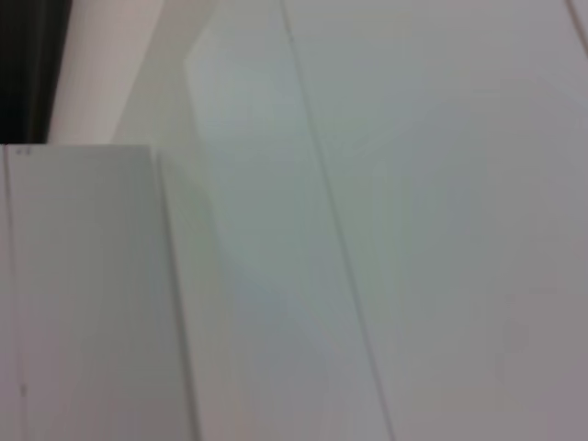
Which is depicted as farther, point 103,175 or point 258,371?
point 103,175

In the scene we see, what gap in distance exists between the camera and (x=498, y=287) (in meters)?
0.539

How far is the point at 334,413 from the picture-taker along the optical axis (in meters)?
0.799

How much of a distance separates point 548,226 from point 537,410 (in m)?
0.170

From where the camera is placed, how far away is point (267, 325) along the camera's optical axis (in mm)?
975

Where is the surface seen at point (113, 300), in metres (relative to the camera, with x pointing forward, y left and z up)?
(1.466, 0.489, -0.206)

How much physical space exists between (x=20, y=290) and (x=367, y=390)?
1039 millimetres

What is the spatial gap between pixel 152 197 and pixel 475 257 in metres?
1.162

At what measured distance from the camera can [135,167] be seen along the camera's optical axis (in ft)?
5.122

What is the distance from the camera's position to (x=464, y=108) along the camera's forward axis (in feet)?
1.820

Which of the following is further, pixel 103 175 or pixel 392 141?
pixel 103 175

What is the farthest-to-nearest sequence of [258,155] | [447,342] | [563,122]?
[258,155] > [447,342] > [563,122]

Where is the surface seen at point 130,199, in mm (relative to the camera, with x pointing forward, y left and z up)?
(1538, 466, 62)

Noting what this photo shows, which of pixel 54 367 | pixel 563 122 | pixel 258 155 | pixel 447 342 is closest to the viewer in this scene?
pixel 563 122

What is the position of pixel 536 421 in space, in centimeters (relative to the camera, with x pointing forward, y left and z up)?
(51.4, -21.6, -18.2)

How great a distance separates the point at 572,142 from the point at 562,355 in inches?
7.18

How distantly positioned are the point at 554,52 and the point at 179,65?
3.303 ft

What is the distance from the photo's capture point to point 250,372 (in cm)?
105.5

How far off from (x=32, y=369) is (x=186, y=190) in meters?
0.584

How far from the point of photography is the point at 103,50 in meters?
2.048

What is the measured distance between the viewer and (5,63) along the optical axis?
3.892 m

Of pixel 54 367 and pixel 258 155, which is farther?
pixel 54 367

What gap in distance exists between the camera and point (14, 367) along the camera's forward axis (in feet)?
4.462
